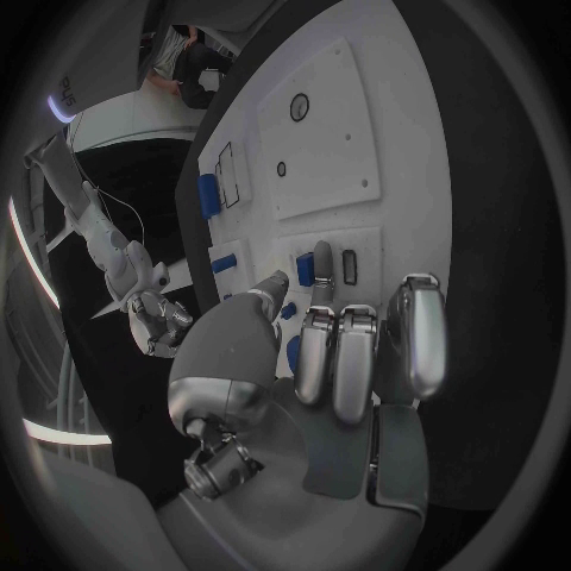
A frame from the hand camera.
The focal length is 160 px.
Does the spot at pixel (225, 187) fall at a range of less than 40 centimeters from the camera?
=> Yes.
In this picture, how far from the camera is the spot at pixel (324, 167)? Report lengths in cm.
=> About 11.1 centimeters from the camera.
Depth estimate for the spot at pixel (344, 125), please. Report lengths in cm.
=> It's about 9.0 centimeters away.
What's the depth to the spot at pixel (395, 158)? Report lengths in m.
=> 0.081 meters.
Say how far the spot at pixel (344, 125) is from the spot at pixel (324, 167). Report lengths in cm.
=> Best guess: 3.0 centimeters.
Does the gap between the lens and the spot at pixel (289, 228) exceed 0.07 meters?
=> Yes.
